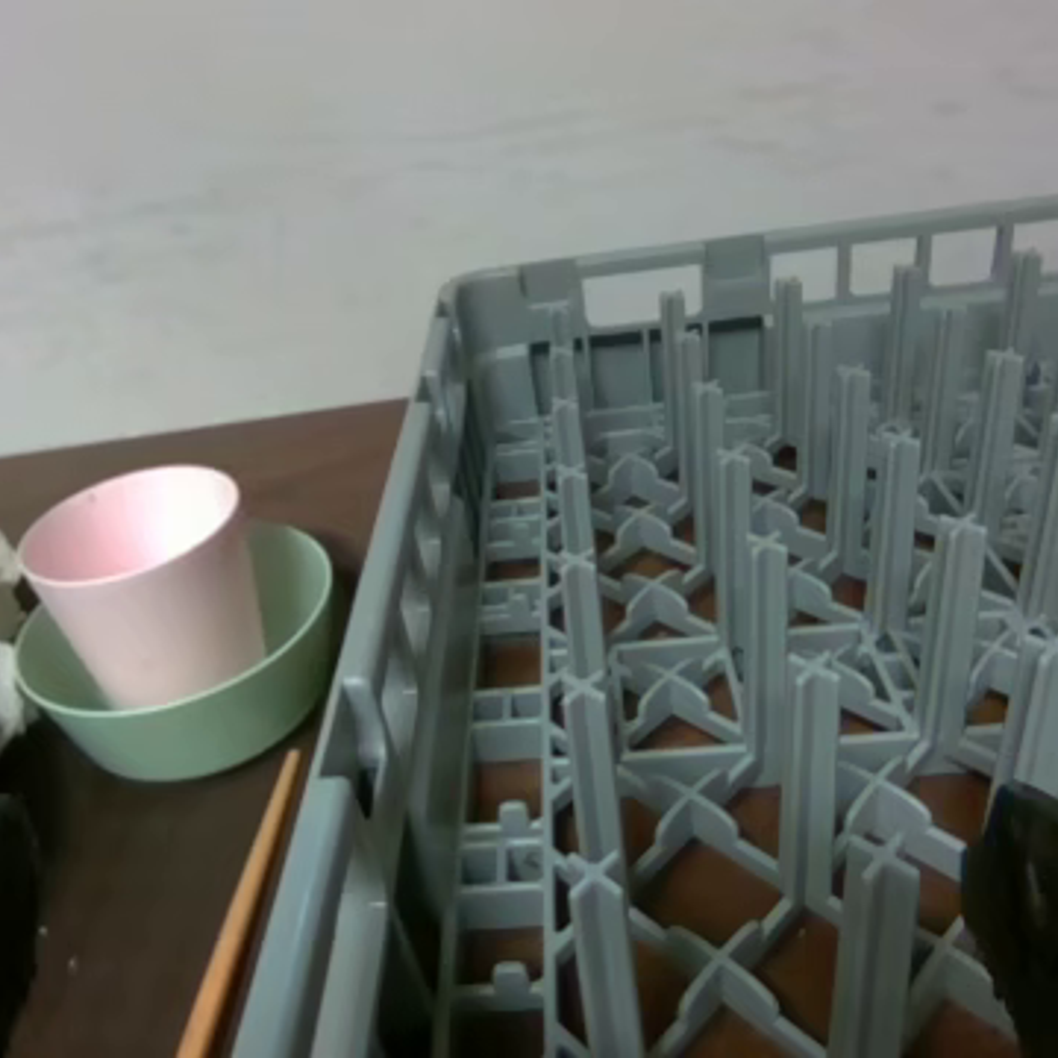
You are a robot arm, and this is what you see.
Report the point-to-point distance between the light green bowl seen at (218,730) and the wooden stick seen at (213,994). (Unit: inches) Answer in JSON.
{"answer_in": 3.4}
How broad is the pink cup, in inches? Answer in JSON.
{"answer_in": 2.6}
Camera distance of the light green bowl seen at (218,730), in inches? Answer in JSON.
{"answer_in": 12.6}
